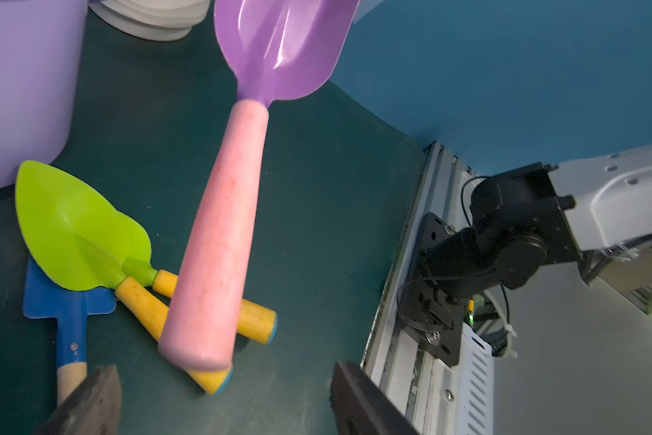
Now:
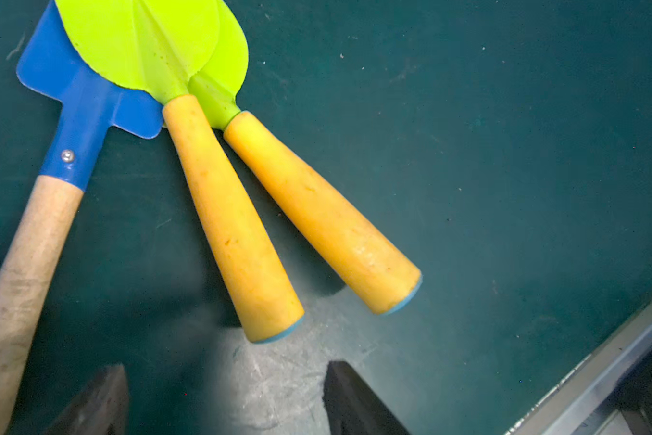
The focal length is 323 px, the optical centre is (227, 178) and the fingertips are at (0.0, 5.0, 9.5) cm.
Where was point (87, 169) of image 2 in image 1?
[84, 349]
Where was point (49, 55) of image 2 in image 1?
[38, 293]
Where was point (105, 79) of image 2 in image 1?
[75, 291]
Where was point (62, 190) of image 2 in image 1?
[78, 368]
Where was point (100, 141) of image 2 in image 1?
[85, 329]
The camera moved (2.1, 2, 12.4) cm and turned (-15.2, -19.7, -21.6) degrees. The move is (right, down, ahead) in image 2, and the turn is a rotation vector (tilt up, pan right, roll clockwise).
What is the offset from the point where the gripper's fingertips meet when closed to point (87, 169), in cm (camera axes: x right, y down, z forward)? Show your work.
In image 1: (84, 349)
Lens distortion: small
Corrected for the turn = (84, 349) rotated by (15.2, 19.7, 21.6) degrees = (179, 208)
Shift in x = 179 − 87 = 92 px
Pixels from centre = 179 − 227 = -48 px
Depth = (focal length × move right − pixels from centre × move ahead) / shift = (323 × 2.1 − (-48) × 12.4) / 92 = (678.3 − (-595.2)) / 92 = 1273.5 / 92 = 13.8 cm
Right of the camera = (x − centre x) × depth / focal length = (87 − 227) × 13.8 / 323 = -6.0 cm
Down from the camera = (y − centre y) × depth / focal length = (169 − 178) × 13.8 / 323 = -0.4 cm
Offset = (right, down, depth) − fingertips = (-6.0, -0.4, 13.8) − (0.0, 5.0, 9.5) = (-6.0, -5.4, 4.3) cm
Is that point where the fingertips would close? no
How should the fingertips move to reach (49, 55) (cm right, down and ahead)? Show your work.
In image 1: (38, 293)
Lens distortion: small
Corrected for the turn = (38, 293) rotated by (15.2, 19.7, 21.6) degrees = (159, 150)
Shift in x = 159 − 49 = 110 px
Pixels from centre = 159 − 227 = -68 px
Depth = (focal length × move right − pixels from centre × move ahead) / shift = (323 × 2.1 − (-68) × 12.4) / 110 = (678.3 − (-843.2)) / 110 = 1521.5 / 110 = 13.8 cm
Right of the camera ≈ -7.6 cm
Down from the camera ≈ -5.0 cm
Offset = (right, down, depth) − fingertips = (-7.6, -5.0, 13.8) − (0.0, 5.0, 9.5) = (-7.6, -10.0, 4.3) cm
Is that point where the fingertips would close? no
